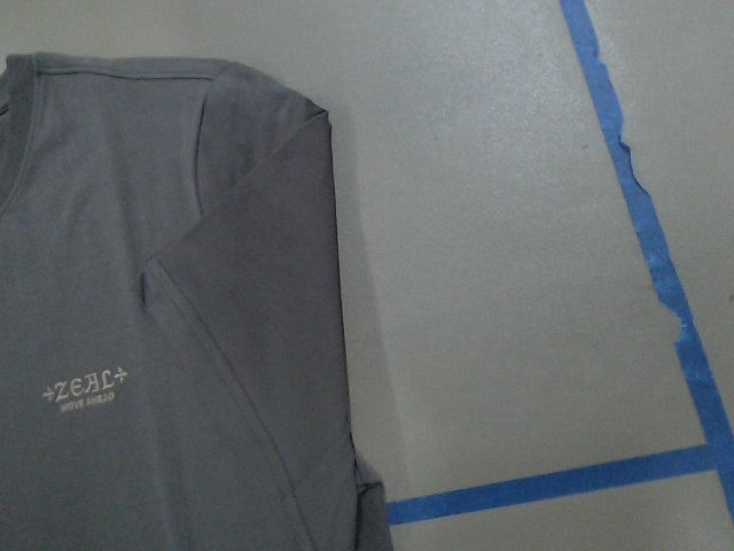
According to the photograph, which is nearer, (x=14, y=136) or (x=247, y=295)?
(x=247, y=295)

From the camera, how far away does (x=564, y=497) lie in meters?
0.218

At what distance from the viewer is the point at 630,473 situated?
0.213 m

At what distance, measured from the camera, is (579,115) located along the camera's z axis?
0.238 m

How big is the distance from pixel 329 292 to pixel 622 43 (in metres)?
0.175

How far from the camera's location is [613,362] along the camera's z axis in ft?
0.724

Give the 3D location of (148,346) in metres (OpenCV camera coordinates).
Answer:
(-0.115, 0.038, 0.278)

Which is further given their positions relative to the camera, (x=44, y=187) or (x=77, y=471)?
(x=44, y=187)

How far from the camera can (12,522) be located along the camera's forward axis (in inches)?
11.22

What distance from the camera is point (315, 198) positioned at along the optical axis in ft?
0.861

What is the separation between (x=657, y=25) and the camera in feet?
0.771

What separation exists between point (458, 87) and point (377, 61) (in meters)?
0.044

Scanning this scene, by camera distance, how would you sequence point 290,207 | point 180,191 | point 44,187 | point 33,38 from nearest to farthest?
point 290,207 → point 180,191 → point 44,187 → point 33,38

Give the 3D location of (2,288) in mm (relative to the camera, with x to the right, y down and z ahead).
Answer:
(-214, 9, 310)

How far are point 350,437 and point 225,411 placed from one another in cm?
6.5

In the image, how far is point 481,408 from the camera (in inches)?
9.13

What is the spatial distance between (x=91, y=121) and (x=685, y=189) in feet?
1.024

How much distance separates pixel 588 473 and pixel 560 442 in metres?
0.016

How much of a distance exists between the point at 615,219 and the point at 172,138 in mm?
229

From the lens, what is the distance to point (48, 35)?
0.330m

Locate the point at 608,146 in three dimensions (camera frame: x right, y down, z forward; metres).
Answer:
(0.106, -0.056, 0.233)

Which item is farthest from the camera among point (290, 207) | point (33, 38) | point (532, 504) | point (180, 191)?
point (33, 38)

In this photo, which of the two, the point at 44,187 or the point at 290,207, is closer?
the point at 290,207
